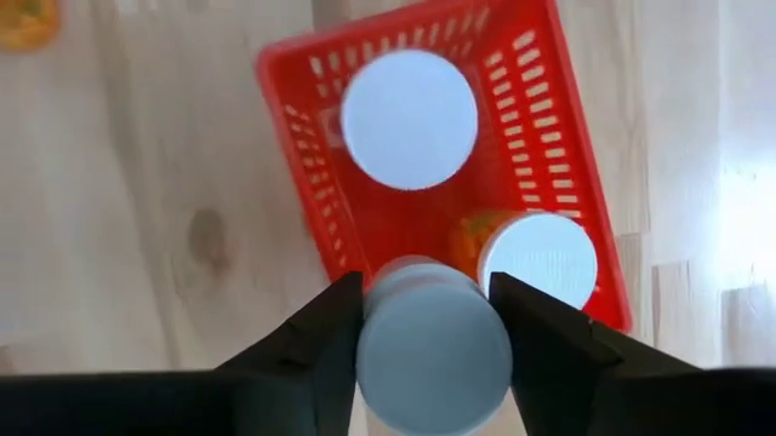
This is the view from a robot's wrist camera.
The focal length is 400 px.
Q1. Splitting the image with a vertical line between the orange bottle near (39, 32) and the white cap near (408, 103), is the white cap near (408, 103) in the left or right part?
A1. Right

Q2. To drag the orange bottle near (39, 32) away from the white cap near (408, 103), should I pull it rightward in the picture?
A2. No

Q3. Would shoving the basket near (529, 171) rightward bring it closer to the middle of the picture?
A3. No

